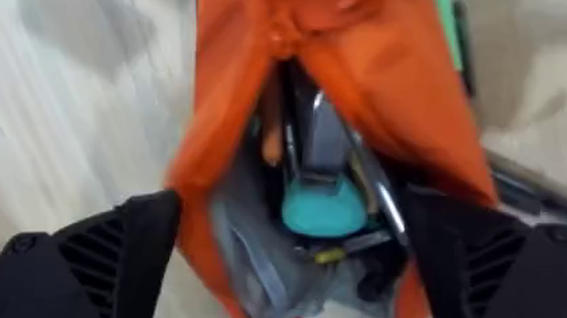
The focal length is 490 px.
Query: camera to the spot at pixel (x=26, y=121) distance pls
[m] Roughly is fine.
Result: ~0.31 meters
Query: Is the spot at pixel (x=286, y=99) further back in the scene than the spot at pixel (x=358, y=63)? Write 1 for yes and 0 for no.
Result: 1
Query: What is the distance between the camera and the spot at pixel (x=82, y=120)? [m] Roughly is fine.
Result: ~0.30 meters
